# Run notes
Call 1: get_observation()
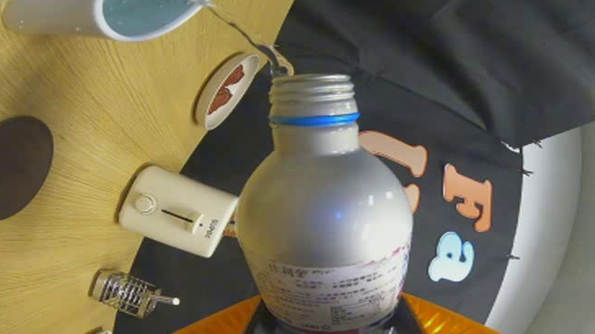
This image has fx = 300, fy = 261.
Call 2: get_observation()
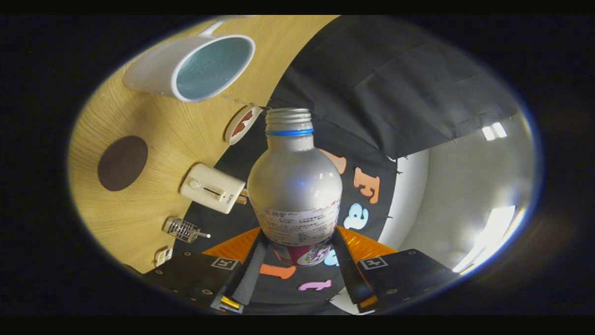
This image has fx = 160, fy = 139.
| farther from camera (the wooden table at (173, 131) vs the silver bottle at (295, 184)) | wooden table |
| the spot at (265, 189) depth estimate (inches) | 3.6 |
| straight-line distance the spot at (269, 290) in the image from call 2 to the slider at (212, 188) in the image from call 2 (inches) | 31.0 |
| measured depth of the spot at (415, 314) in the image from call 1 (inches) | 4.1 |
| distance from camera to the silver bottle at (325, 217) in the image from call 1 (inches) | 3.4 |
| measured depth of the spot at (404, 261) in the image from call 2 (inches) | 2.5 |
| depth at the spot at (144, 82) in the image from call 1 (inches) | 12.0 |
